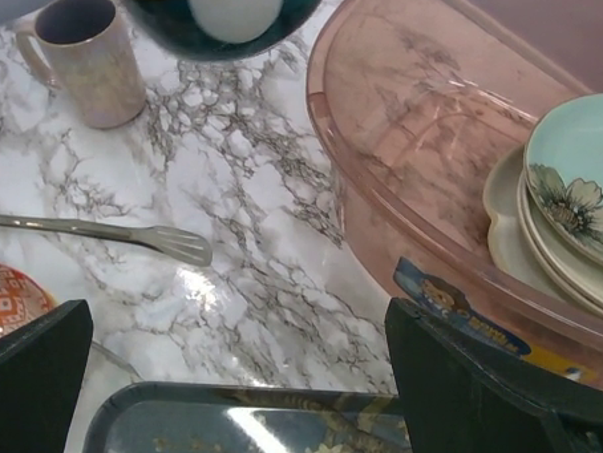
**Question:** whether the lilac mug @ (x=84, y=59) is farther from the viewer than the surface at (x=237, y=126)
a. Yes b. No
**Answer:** b

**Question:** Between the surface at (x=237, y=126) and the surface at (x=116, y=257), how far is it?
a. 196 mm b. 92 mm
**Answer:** a

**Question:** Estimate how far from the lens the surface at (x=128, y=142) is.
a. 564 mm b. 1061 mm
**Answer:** a

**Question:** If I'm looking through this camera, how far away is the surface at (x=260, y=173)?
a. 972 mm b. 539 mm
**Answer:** b

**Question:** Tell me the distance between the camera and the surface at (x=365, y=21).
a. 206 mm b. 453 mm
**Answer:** b

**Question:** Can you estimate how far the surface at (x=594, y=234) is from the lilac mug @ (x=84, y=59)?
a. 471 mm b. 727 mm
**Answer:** a

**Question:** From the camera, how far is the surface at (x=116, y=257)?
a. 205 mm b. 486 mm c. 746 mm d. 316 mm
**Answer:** b

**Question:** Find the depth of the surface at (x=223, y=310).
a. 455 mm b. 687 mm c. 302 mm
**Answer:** a

